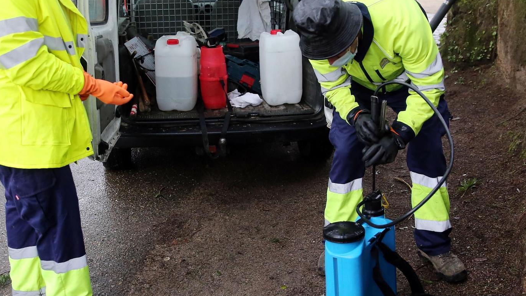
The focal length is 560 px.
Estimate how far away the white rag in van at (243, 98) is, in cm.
473.0
